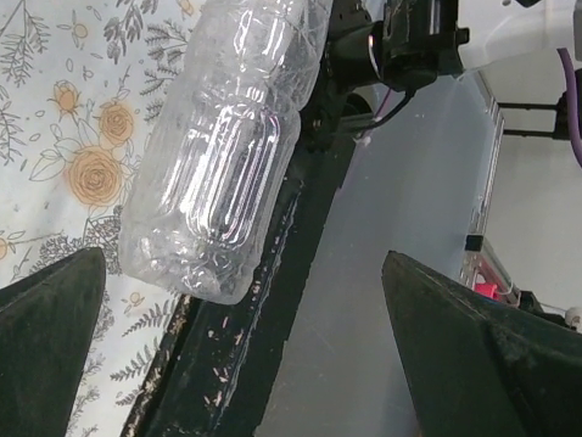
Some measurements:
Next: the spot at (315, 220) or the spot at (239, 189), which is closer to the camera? The spot at (239, 189)
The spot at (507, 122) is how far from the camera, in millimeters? 2472 mm
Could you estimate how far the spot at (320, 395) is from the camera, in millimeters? 518 mm
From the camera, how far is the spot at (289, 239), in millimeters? 473 mm
